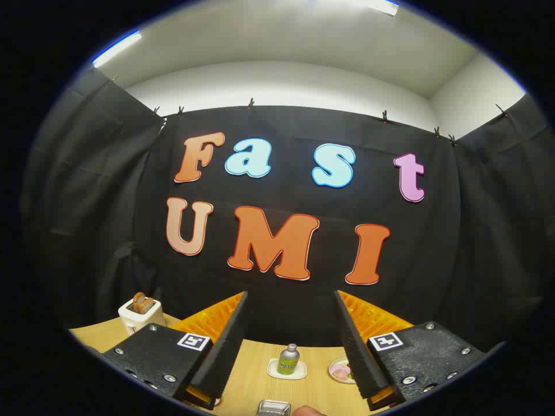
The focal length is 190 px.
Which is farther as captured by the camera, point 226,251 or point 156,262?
point 156,262

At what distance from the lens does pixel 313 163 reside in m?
0.79

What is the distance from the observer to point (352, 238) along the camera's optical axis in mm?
709

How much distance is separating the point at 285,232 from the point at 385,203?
0.44 metres

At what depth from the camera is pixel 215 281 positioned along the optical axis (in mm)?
785

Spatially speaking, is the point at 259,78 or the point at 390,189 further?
the point at 259,78

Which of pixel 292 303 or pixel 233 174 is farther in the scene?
pixel 233 174

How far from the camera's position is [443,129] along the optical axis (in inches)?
32.06

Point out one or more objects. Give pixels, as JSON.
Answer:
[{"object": "table", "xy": [249, 382]}]

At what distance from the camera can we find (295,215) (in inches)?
29.89

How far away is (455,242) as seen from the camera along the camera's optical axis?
60.5 cm

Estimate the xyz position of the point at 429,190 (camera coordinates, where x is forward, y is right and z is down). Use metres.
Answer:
(0.681, 0.709, -0.106)

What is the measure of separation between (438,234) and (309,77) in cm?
140.5

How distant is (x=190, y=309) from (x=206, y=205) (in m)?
0.64

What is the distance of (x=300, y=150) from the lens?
0.81m

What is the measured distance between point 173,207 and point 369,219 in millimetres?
930

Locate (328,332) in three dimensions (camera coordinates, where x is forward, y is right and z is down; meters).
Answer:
(0.660, 0.215, 0.649)

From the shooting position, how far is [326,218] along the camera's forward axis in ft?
2.42
